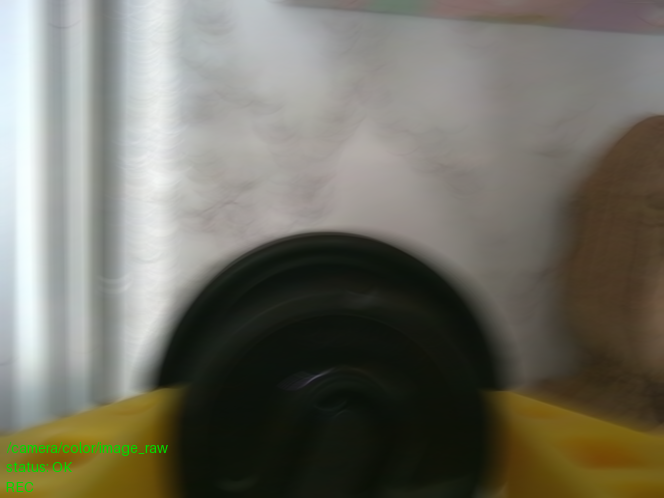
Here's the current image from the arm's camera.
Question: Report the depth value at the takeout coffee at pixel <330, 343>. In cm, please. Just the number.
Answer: 8.1

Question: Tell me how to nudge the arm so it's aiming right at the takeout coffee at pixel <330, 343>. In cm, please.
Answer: 0.1 left / 2.1 up

